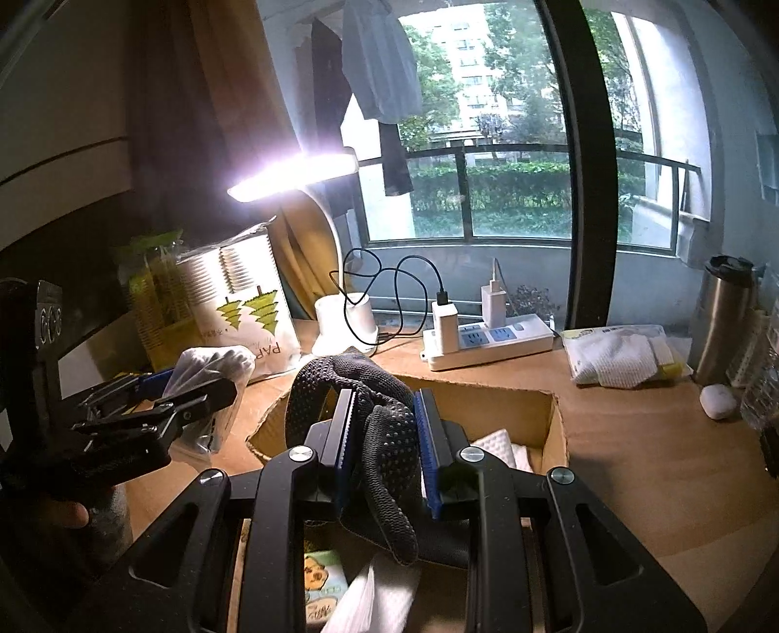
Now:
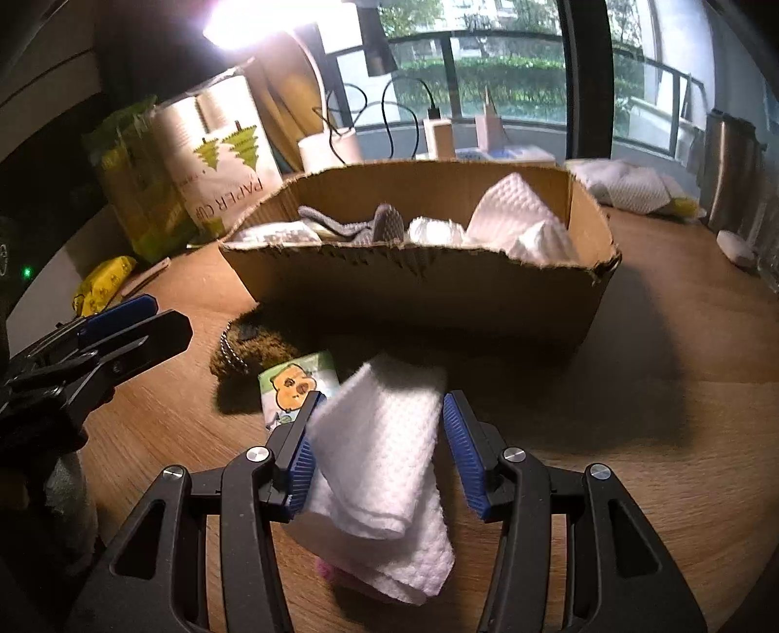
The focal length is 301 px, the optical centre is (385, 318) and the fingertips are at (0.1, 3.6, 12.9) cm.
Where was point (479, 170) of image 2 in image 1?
[473, 393]
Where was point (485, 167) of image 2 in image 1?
[479, 391]
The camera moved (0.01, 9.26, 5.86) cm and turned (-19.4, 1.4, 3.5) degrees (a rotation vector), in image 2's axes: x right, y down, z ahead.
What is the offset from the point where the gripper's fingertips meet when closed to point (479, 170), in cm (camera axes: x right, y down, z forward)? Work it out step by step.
Same point in image 1: (473, 393)
Lens distortion: too large to triangulate
Estimated depth: about 21.5 cm
Right of the camera: about 7.7 cm
Down from the camera: about -12.1 cm
Offset = (right, down, depth) - fingertips = (7.7, -12.1, 21.5) - (0.1, 3.6, 12.9) = (7.6, -15.7, 8.6) cm
Between the fingers? no
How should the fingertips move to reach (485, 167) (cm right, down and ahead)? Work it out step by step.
Same point in image 1: (479, 391)
Lens distortion: too large to triangulate
Estimated depth: about 21.2 cm
Right of the camera: about 8.2 cm
Down from the camera: about -12.3 cm
Offset = (right, down, depth) - fingertips = (8.2, -12.3, 21.2) - (0.1, 3.6, 12.9) = (8.1, -15.9, 8.3) cm
Between the fingers? no
